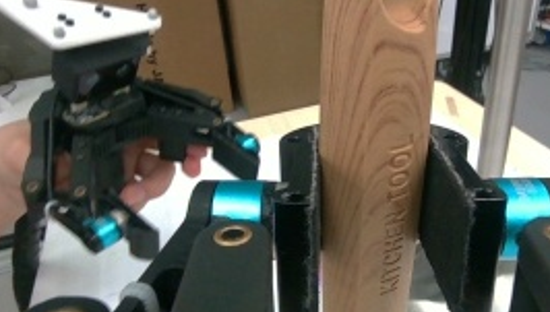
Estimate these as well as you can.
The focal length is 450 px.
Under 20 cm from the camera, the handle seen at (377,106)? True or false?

true

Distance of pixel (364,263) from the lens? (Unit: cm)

Somewhere near 9.2 cm.

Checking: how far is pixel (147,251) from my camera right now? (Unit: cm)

Roughly 23.9 cm from the viewpoint.

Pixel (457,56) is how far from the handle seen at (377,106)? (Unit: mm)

Around 1570 mm.

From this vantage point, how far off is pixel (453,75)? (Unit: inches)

Its depth is about 60.5 in.

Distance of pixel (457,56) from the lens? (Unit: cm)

The depth is 148.5 cm.

